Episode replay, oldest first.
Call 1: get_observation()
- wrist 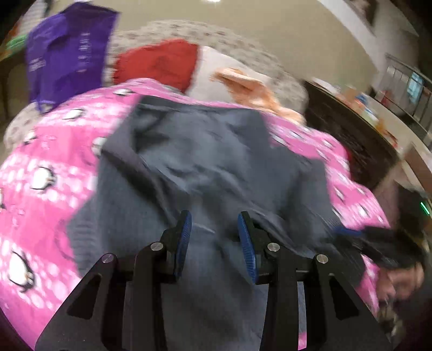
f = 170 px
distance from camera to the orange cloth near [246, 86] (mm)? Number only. 649
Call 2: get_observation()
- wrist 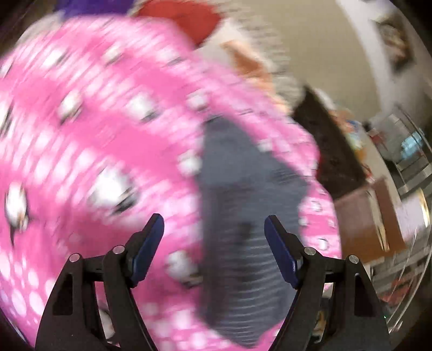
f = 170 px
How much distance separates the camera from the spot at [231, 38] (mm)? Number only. 598
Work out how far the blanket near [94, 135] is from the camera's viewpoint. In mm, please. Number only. 159
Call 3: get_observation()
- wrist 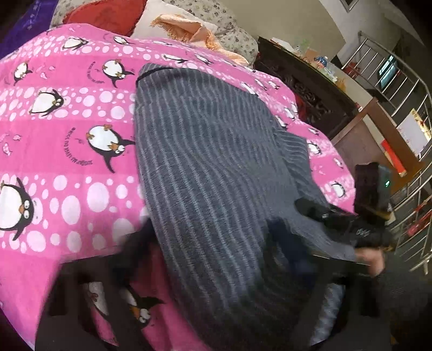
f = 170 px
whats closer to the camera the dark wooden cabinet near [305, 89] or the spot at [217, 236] spot at [217, 236]
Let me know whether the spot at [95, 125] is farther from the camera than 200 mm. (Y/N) N
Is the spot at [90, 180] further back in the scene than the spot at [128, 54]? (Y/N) N
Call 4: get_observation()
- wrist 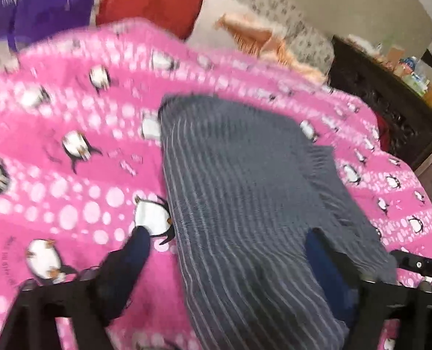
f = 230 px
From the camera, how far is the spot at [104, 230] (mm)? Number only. 186
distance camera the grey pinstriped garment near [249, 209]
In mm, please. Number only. 199
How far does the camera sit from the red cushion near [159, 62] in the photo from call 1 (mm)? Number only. 590
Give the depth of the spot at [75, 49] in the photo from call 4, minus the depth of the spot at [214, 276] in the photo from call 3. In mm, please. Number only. 203
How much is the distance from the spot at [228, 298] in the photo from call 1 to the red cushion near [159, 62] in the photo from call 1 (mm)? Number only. 820
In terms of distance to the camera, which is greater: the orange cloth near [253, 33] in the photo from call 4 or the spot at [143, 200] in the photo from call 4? orange cloth near [253, 33] in the photo from call 4
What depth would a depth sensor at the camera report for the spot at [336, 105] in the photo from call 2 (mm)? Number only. 1277
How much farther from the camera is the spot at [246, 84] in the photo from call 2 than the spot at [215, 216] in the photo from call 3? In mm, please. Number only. 402
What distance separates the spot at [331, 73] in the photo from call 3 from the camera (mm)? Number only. 941
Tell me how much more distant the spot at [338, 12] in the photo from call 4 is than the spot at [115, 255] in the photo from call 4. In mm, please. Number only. 982
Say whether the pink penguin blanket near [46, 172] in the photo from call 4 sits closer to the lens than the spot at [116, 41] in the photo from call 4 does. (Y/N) Y
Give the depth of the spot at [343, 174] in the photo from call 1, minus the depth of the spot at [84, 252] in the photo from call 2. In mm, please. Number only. 372
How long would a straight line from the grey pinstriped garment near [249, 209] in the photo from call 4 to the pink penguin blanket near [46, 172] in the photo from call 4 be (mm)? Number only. 210
